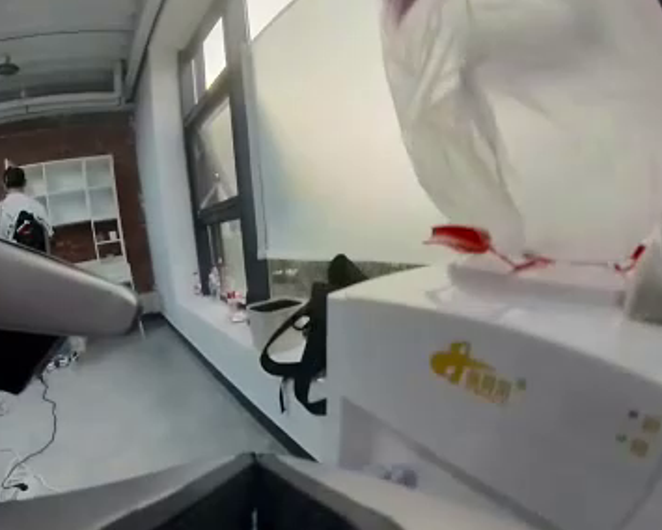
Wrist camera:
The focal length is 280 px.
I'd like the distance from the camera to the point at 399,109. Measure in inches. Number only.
9.9

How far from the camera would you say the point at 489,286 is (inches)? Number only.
8.6

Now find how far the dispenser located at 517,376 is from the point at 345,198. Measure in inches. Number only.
42.7

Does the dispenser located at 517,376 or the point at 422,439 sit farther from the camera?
point at 422,439

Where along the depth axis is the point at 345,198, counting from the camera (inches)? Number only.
46.0

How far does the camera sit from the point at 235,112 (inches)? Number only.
58.9

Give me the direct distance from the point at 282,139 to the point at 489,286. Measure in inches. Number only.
55.2

